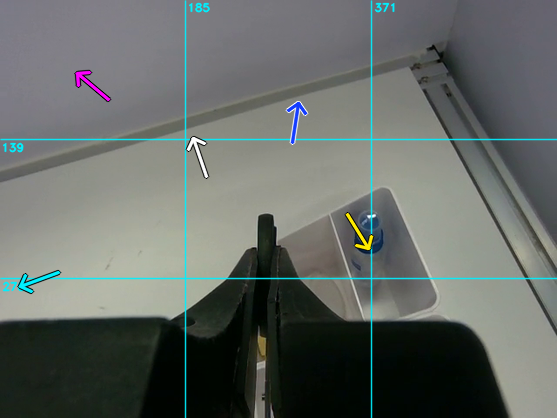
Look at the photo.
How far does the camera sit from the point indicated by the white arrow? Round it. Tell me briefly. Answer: Maybe 50 cm.
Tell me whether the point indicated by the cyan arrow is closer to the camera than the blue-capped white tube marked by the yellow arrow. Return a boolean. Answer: False
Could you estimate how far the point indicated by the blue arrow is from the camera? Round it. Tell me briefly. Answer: About 50 cm.
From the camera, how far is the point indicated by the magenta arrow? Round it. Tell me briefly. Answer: It's 45 cm away.
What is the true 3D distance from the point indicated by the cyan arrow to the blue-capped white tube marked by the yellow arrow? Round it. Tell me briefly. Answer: 44 cm
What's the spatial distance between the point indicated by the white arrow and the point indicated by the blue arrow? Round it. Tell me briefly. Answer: Around 16 cm, point to point.
